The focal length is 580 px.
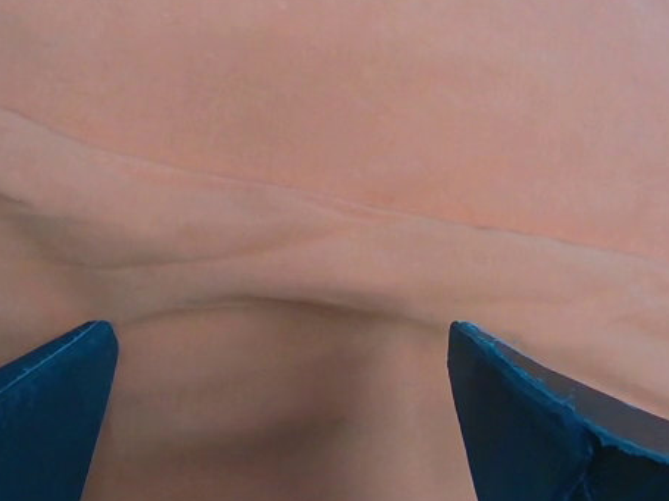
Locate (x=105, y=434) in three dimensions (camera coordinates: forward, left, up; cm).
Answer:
(14.7, 6.0, -4.8)

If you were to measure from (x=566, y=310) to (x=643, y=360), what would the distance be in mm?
44

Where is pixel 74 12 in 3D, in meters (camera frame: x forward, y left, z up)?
(0.158, 0.074, 0.068)

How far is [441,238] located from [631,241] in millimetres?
91

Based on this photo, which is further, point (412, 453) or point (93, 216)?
point (412, 453)

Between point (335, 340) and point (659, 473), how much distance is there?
0.119 metres

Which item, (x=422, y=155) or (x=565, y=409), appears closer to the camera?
(x=565, y=409)

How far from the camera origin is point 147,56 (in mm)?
165

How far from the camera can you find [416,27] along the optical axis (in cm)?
20.7

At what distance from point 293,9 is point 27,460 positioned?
152mm

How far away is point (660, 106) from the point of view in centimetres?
25.5

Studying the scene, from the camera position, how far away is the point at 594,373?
0.216m

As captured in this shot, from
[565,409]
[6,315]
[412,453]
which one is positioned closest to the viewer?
[565,409]

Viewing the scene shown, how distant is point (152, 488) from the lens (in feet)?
0.490

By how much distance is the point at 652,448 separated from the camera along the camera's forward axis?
7.3 cm

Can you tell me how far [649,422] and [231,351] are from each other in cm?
10.9

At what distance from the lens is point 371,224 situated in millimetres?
188

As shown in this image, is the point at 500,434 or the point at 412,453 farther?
the point at 412,453

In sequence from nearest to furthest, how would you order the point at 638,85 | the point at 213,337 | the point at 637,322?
the point at 213,337 → the point at 637,322 → the point at 638,85

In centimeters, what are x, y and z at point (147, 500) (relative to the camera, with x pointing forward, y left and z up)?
(14.9, 4.9, -6.6)

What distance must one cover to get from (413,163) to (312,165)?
0.038 m

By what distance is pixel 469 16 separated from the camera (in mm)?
218

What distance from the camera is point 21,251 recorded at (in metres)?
0.145
